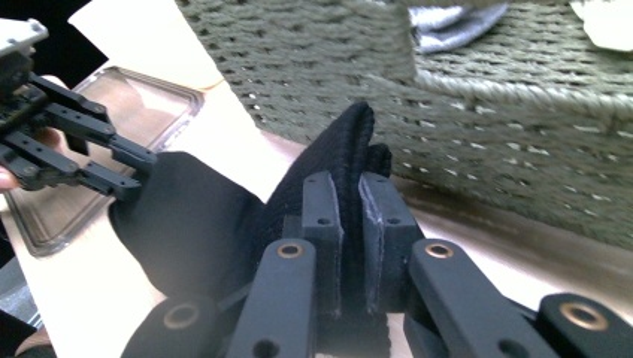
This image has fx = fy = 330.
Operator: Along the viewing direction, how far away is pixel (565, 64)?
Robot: Close to 0.189 m.
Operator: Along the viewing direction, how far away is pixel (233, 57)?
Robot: Close to 0.199 m.
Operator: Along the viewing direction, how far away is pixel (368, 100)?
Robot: Close to 0.154 m.
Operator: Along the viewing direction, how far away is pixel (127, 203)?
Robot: Close to 0.241 m.
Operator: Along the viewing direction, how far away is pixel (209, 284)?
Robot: Close to 0.190 m.
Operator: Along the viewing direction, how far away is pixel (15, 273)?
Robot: Close to 1.416 m.
